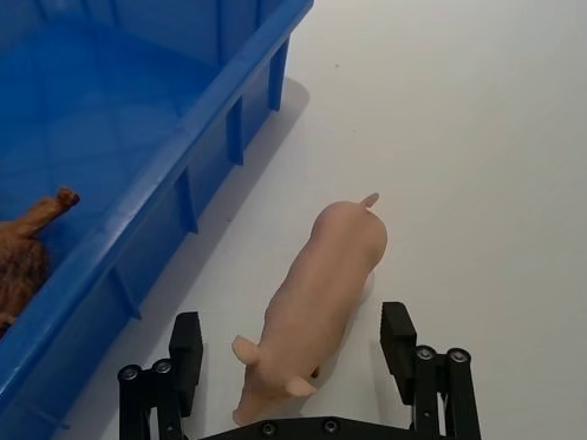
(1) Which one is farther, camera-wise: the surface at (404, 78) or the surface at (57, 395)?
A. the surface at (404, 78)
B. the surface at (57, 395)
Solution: A
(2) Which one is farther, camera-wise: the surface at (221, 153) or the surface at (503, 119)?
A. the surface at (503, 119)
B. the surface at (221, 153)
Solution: A
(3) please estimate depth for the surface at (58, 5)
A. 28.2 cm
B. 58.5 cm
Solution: A
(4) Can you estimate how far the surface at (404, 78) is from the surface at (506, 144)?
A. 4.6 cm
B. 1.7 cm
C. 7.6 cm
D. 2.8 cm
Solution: C
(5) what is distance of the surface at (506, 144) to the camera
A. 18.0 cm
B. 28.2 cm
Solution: B
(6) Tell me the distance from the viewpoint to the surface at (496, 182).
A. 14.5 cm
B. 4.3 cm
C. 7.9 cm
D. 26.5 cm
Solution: D
